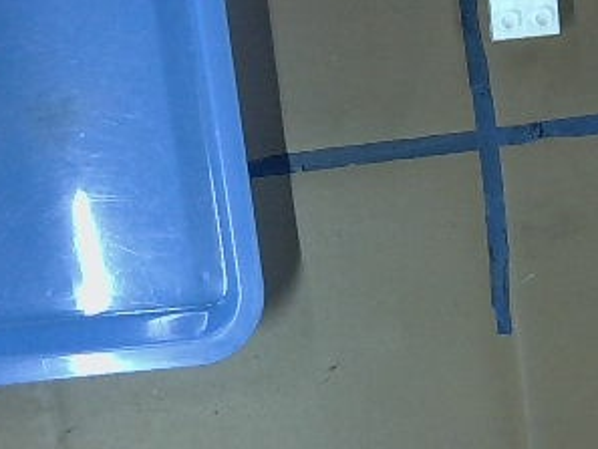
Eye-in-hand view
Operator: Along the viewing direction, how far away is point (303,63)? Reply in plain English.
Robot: It's about 46.8 centimeters away.
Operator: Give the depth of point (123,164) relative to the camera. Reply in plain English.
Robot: Approximately 49.1 centimeters.
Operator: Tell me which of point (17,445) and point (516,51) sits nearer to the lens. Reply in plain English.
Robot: Point (516,51) is the nearer one.
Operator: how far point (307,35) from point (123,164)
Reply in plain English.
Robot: Roughly 11.4 centimeters.
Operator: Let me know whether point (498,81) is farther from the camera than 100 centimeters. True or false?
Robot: false
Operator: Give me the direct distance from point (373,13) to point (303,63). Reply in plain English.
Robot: About 4.3 centimeters.
